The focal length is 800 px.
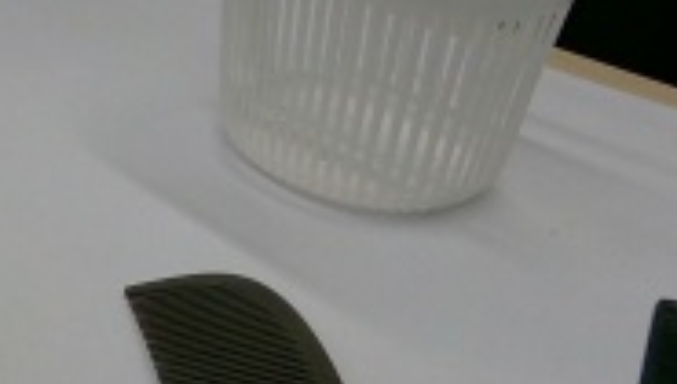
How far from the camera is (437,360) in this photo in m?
0.258

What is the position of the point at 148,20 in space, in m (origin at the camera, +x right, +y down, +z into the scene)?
(-0.117, -0.105, 0.487)

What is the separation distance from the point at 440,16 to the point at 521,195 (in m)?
0.107

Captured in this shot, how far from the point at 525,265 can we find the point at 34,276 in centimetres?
18.0

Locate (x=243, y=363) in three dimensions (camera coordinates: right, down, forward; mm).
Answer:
(-28, 50, 230)

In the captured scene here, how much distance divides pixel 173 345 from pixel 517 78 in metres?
0.161

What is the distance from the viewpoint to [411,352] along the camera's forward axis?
259mm

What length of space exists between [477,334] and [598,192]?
0.406 feet

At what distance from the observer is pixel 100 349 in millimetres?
234

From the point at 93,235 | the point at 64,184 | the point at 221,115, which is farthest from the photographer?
the point at 221,115

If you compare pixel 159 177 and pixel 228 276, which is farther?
pixel 159 177

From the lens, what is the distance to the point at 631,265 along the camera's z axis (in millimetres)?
324

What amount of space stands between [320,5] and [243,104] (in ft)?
0.195

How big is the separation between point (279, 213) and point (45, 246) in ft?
0.306

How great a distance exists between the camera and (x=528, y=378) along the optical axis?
0.849 ft

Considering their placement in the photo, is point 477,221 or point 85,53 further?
point 85,53

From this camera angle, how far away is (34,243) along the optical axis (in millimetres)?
277

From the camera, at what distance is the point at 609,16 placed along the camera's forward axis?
1.885 m

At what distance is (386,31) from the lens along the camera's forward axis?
0.284 m

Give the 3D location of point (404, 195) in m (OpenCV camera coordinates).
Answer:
(0.024, 0.002, 0.318)

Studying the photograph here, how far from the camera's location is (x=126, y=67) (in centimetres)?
42.3

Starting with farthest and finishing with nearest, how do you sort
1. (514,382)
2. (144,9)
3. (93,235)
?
1. (144,9)
2. (93,235)
3. (514,382)

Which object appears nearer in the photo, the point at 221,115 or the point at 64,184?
the point at 64,184
